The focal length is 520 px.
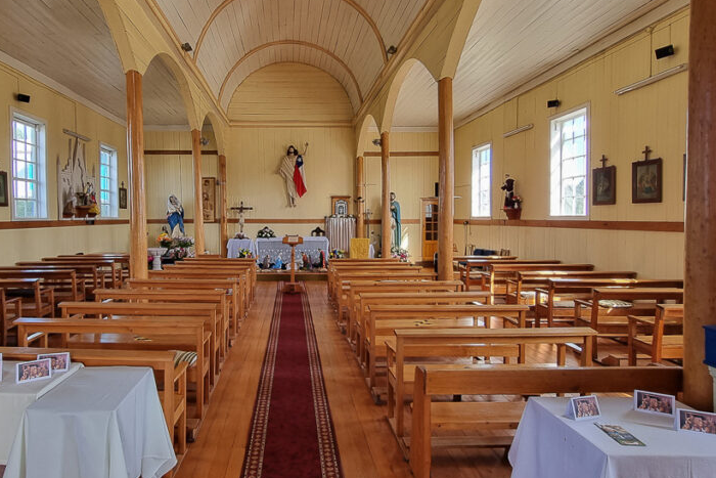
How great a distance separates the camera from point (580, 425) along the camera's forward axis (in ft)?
6.98

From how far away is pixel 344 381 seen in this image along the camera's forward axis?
4572mm

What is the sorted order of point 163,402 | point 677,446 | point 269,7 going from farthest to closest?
point 269,7, point 163,402, point 677,446

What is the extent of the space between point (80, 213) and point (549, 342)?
9510 millimetres

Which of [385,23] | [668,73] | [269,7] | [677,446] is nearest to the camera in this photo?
[677,446]

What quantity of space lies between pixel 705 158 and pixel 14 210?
9.14 m

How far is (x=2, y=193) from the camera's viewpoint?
7.61 m

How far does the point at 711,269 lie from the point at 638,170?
5.58 m

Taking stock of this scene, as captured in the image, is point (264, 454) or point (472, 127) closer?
point (264, 454)

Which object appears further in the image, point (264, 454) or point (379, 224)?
point (379, 224)

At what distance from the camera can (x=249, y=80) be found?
14280 mm

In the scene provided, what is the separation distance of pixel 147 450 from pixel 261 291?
25.6 feet

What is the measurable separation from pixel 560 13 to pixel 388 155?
4.60 m

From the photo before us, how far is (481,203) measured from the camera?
44.7ft

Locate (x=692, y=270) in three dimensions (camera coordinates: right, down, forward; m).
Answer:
(1.51, 0.15, 2.56)

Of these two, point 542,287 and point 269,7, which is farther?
point 269,7

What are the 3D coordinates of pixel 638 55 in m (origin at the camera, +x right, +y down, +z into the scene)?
(3.71, -2.44, 7.58)

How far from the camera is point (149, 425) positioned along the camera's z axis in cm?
239

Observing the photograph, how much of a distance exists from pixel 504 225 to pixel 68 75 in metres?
9.40

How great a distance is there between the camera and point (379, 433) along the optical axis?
11.4ft

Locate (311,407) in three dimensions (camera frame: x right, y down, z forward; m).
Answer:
(-0.37, 1.29, 3.89)

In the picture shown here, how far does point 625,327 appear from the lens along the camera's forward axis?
17.8 ft

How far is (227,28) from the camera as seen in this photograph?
33.0ft
